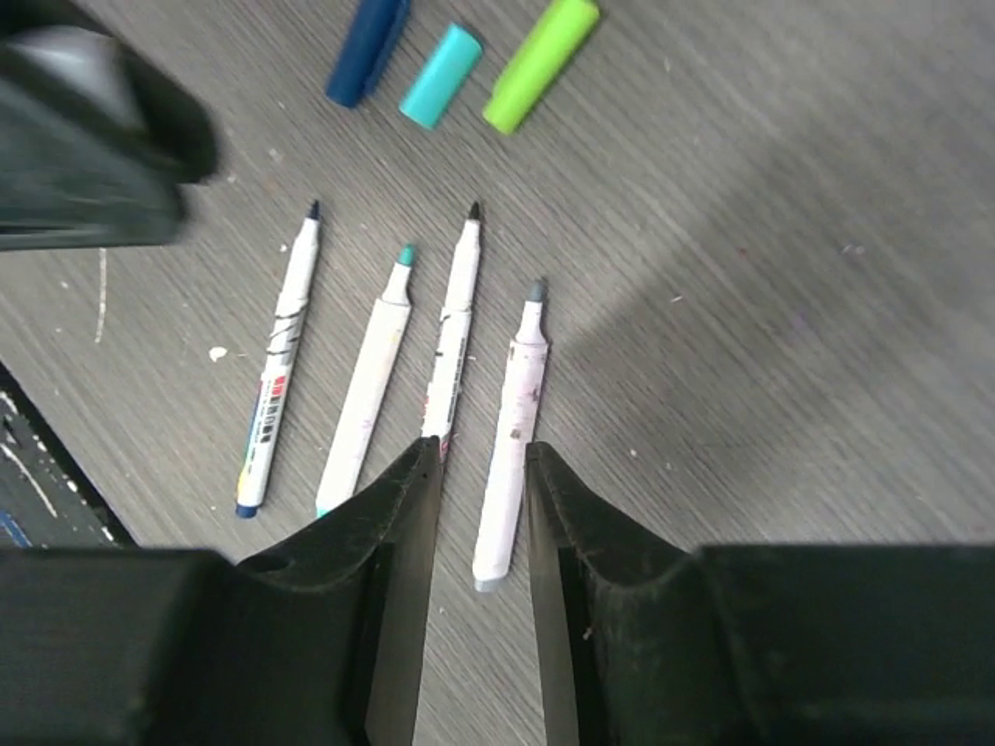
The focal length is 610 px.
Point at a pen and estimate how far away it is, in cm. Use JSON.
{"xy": [296, 291], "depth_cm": 22.6}
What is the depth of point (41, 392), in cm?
30.3
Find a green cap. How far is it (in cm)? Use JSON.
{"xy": [523, 76], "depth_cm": 17.8}
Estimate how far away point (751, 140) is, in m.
0.168
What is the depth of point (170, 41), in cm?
23.2
